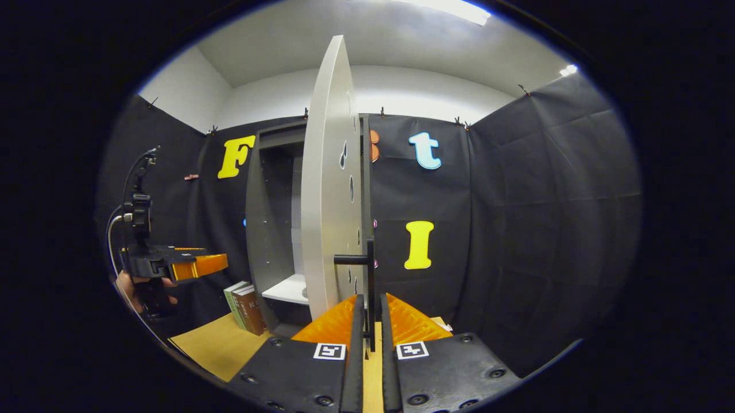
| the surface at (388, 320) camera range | 9.2 cm. |
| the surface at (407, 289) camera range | 103.8 cm. |
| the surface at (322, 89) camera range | 13.2 cm. |
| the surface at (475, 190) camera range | 105.6 cm. |
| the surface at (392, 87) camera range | 109.7 cm. |
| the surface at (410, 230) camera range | 104.6 cm. |
